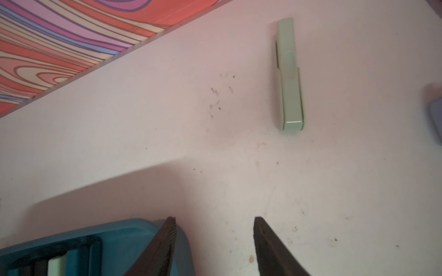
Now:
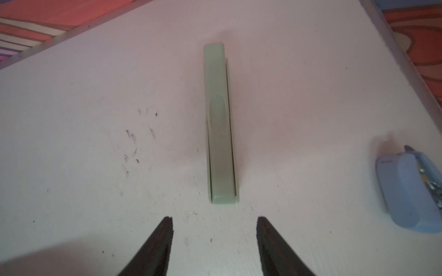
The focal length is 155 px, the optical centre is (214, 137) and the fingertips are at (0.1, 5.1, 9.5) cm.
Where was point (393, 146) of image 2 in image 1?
out of view
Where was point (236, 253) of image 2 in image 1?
[298, 172]
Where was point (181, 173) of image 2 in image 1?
[253, 116]
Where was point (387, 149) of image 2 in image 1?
[441, 94]
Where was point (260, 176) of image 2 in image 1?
[320, 117]
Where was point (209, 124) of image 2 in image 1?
[281, 71]
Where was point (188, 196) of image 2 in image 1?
[258, 132]
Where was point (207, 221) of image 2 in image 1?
[274, 149]
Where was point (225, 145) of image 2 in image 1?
[295, 86]
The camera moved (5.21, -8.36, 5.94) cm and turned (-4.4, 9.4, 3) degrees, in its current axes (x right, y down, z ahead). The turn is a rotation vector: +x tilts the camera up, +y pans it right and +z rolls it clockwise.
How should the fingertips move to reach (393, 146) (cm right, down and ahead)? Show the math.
Same point in image 1: out of view, so can't triangulate
Depth by eye ≈ 14.9 cm
Right of the camera = (x − centre x) × depth ÷ focal length = (393 − 214) × 14.9 ÷ 155 = 17.2 cm
Down from the camera = (y − centre y) × depth ÷ focal length = (146 − 137) × 14.9 ÷ 155 = 0.9 cm
Offset = (right, down, depth) − fingertips = (17.2, 0.9, 14.9) − (0.1, 5.1, 9.5) = (17.1, -4.2, 5.4) cm
Between the fingers? no
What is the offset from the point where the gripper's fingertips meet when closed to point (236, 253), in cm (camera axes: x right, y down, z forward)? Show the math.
Same point in image 1: (298, 172)
Lens distortion: small
Without the rotation = (298, 172) rotated by (4.4, -9.4, -3) degrees = (268, 154)
Parallax in y = 154 − 253 = -99 px
Pixels from centre = 154 − 137 = 17 px
Depth = (focal length × move down − pixels from centre × move ahead) ÷ parallax = (155 × (-8.36) − 17 × 5.94) ÷ (-99) = (-1295.8 − 100.98) ÷ (-99) = -1396.78 ÷ (-99) = 14.1 cm
Right of the camera ≈ 2.0 cm
Down from the camera ≈ 9.8 cm
Offset = (right, down, depth) − fingertips = (2.0, 9.8, 14.1) − (0.1, 5.1, 9.5) = (1.9, 4.7, 4.6) cm
Between the fingers? no
